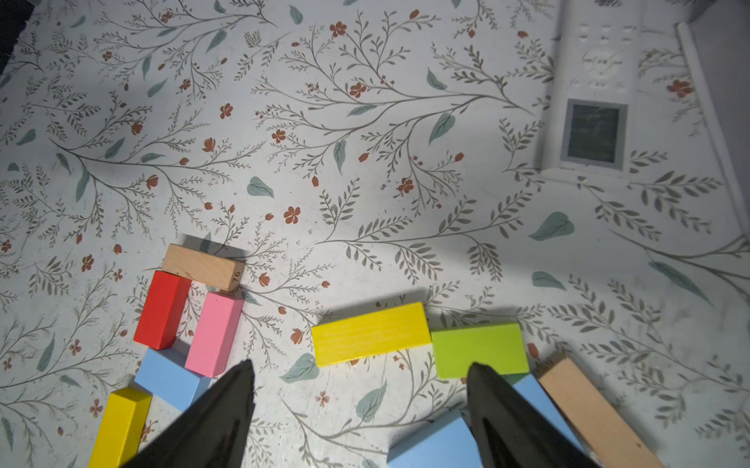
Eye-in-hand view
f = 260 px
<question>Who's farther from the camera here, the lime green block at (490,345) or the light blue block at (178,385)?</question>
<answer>It's the light blue block.</answer>
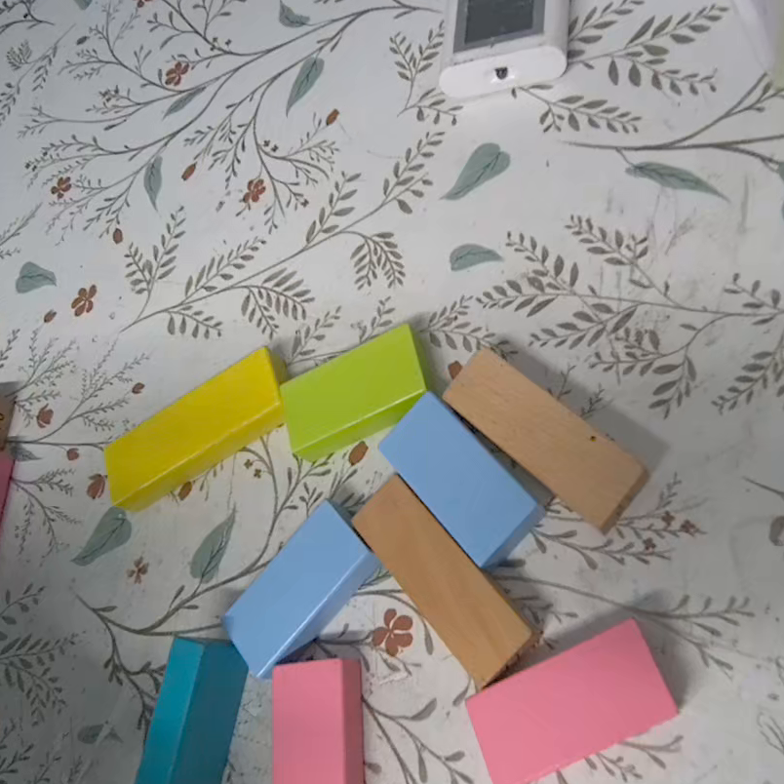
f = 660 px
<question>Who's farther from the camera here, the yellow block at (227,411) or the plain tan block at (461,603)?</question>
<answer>It's the yellow block.</answer>
